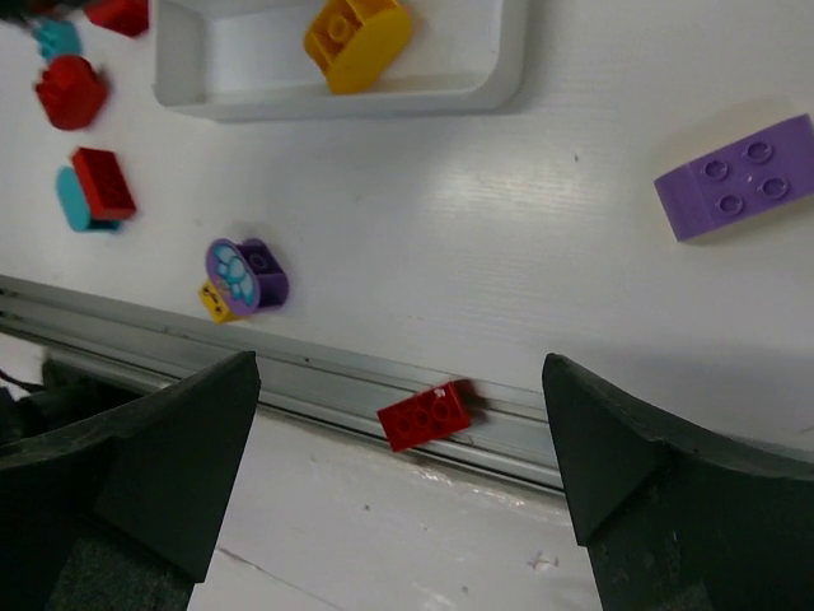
(1) If the gripper moved a little to the left in this view, would it get closer to the purple brick at (738, 176)?
Solution: no
(2) Would at least one of these be false in the camera view: 'the purple brick at (738, 176) is right of the gripper', 'the gripper is left of the purple brick at (738, 176)'?
Solution: no
